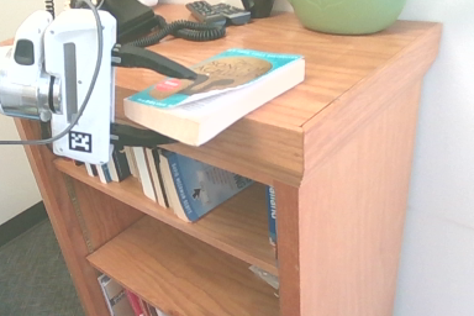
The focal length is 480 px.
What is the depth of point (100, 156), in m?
0.64
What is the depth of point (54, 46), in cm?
54.6
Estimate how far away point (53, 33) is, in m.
0.53
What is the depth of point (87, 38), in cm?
53.8
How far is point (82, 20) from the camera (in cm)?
52.4
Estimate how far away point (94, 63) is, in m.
0.56
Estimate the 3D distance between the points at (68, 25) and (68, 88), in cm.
8.2
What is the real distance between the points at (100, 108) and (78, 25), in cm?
10.5
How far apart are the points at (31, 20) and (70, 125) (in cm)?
13.6
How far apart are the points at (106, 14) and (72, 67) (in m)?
0.07
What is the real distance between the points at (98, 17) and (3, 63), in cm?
13.0
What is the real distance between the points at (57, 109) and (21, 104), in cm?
4.2
